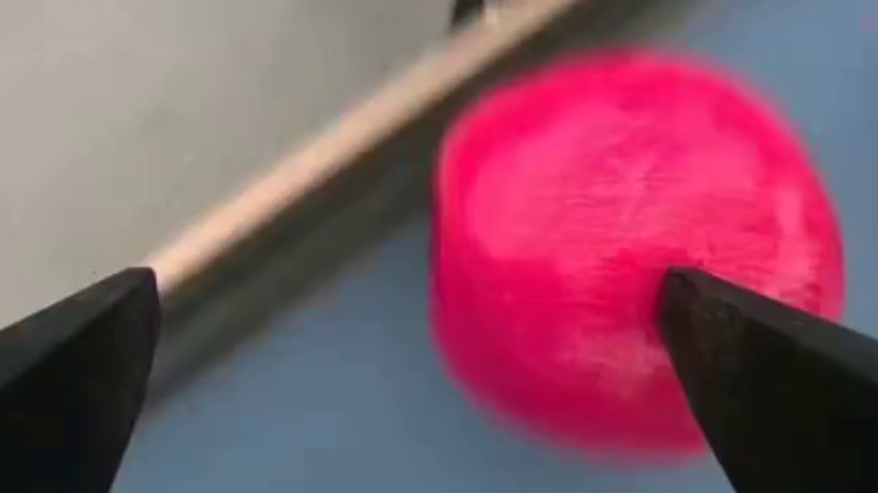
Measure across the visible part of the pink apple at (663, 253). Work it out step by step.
Actual size ≈ 6.7 cm
Opposite edges: (433, 253), (842, 253)
Apparent size = 842 - 433 = 409 px
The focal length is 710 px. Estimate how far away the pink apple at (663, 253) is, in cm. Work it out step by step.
Depth = focal length * actual size / apparent size = 710 * 6.7 / 409 = 11.6 cm
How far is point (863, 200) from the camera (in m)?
0.18
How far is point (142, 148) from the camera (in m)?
1.10
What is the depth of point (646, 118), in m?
0.12
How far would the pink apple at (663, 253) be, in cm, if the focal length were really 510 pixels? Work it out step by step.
Depth = focal length * actual size / apparent size = 510 * 6.7 / 409 = 8.4 cm
